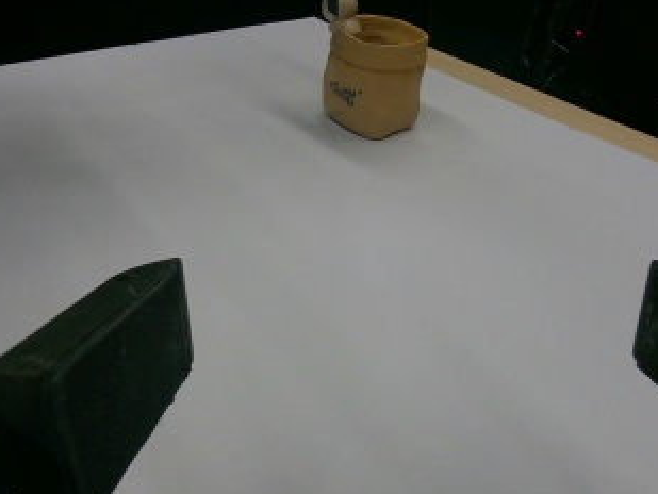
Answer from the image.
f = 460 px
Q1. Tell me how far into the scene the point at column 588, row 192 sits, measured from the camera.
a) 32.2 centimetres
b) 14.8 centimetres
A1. a

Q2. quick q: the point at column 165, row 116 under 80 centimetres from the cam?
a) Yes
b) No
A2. a

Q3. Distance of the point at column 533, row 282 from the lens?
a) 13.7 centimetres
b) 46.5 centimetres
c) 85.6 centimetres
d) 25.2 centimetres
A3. d

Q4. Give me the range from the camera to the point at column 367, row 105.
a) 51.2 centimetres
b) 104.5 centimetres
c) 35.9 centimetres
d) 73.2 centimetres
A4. c

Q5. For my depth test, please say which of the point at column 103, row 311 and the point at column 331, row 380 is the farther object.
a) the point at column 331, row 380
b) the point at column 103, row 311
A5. a

